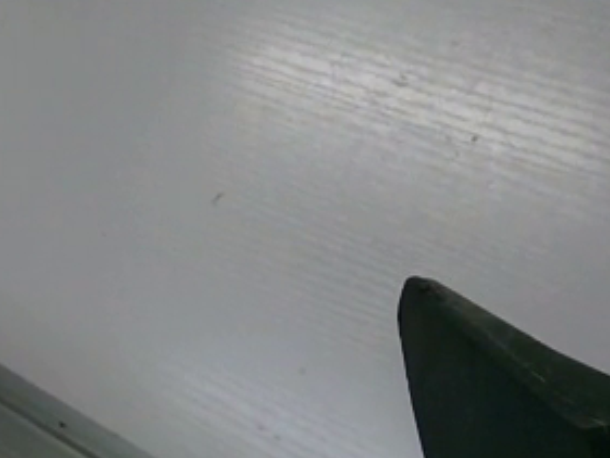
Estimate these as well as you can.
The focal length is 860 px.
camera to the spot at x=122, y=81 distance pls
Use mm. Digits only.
351

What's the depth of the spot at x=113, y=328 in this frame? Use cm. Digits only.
35.3

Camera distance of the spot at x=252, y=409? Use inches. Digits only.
12.7

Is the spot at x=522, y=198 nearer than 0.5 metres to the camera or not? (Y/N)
Y

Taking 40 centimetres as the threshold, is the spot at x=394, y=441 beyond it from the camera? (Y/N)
N

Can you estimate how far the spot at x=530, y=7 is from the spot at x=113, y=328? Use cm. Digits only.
20.2

